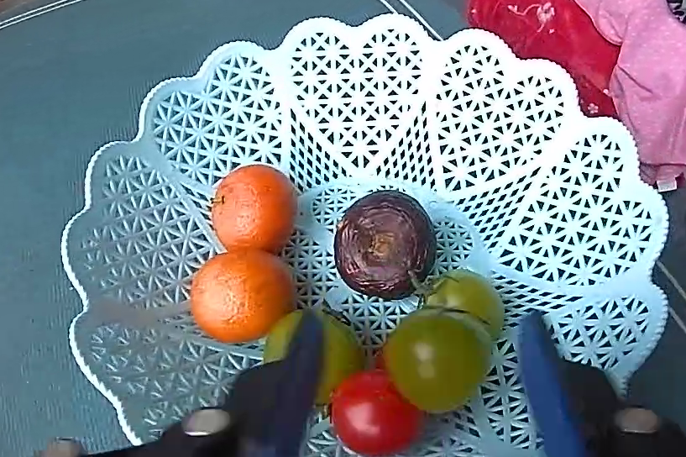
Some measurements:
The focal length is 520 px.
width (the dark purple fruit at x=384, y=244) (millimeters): 39
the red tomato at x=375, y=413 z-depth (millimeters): 140
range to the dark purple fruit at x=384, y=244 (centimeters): 19.4
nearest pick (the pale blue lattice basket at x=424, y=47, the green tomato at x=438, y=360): green tomato
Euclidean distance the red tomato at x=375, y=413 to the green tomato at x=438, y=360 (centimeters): 2.5
